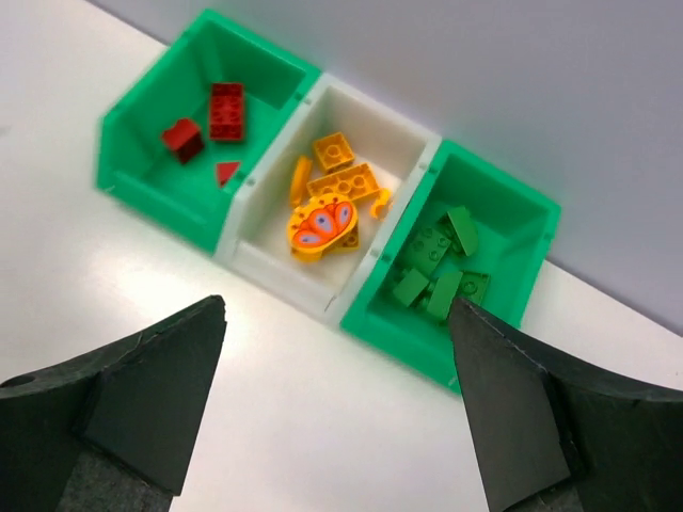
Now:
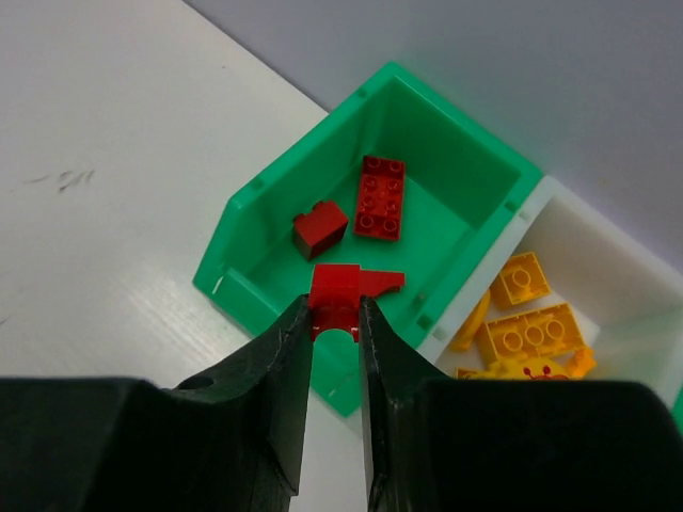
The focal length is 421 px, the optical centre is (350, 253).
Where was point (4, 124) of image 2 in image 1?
out of view
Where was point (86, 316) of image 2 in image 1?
[28, 225]
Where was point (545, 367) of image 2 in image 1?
[335, 198]
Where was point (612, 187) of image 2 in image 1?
[359, 72]
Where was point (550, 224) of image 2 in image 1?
[337, 107]
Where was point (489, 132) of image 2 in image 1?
[282, 49]
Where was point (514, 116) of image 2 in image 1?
[290, 34]
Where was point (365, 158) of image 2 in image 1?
[213, 85]
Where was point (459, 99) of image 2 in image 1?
[256, 29]
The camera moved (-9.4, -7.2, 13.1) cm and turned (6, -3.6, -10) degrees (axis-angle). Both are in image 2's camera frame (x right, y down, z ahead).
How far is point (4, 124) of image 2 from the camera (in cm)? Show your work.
In image 1: out of view, so can't triangulate
Depth by eye: about 29.9 cm
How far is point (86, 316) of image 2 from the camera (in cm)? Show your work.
In image 1: (28, 225)
Lens distortion: small
With the camera's turn undone = (28, 225) rotated by (-6, 3.6, 10) degrees = (76, 219)
Shift in y = 219 - 316 = -97 px
Pixels from centre = 219 - 253 = -34 px
Depth = (focal length * move down - pixels from centre * move ahead) / shift = (421 * (-7.2) - (-34) * 13.1) / (-97) = (-3031.2 - (-445.4)) / (-97) = -2585.8 / (-97) = 26.7 cm
